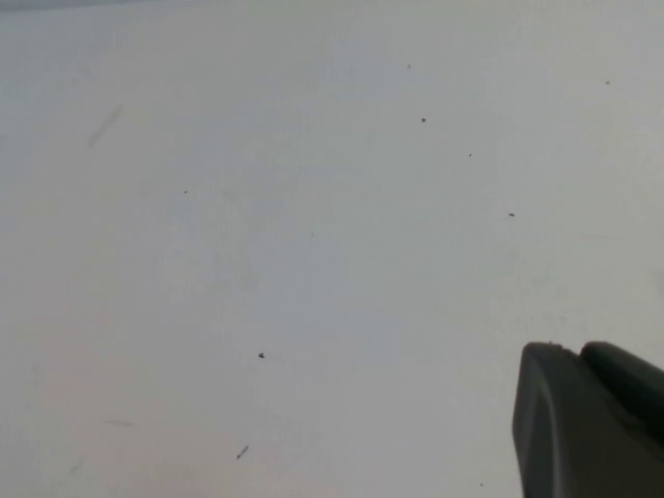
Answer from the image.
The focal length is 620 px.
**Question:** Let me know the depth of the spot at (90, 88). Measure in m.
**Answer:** 0.449

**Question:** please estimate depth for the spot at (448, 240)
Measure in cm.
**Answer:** 30.1

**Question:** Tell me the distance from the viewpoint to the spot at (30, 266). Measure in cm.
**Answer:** 32.1

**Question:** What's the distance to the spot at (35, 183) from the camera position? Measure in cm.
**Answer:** 37.4

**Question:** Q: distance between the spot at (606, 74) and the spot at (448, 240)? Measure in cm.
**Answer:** 17.6

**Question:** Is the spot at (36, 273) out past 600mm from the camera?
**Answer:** no

